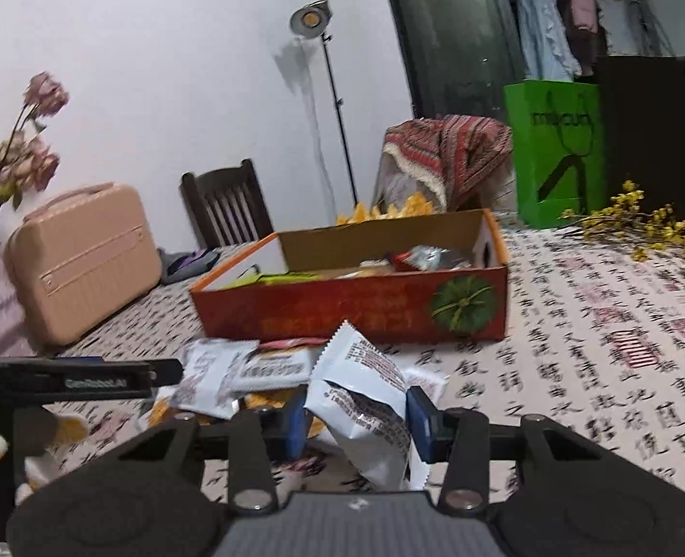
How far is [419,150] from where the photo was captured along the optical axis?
3.943 feet

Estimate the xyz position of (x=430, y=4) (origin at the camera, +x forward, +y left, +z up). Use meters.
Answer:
(1.605, -0.480, 1.626)

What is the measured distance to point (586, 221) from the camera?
458 millimetres

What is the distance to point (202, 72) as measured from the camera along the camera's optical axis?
3.543 feet

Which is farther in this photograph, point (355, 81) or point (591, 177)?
point (355, 81)

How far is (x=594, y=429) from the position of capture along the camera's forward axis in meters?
0.171

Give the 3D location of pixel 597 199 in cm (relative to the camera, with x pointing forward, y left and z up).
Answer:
(53.5, -46.9, 15.8)

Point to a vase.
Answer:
[2, 307]

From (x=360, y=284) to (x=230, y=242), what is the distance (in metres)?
0.946

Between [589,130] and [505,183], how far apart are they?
70.7 cm

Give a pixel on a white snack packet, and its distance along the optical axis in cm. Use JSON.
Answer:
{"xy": [365, 396], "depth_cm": 12.4}

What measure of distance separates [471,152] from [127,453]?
123.8cm

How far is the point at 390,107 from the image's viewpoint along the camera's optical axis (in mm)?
1820

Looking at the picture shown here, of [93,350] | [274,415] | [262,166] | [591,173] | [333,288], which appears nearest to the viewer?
[274,415]

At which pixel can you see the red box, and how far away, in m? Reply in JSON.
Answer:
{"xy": [360, 307], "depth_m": 0.315}

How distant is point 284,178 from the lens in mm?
1657

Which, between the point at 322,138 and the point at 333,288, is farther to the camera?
the point at 322,138

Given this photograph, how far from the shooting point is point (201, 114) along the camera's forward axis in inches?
43.12

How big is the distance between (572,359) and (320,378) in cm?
22.6

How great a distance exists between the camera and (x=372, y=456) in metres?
0.116
